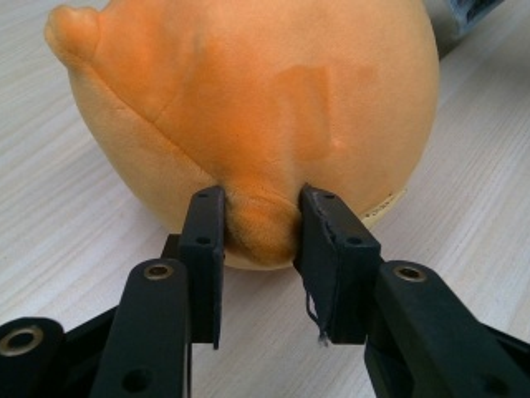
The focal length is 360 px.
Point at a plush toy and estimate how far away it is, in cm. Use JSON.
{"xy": [257, 97], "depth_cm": 9.1}
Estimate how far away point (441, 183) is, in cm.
19.3
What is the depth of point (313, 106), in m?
0.095
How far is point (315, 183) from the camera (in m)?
0.101
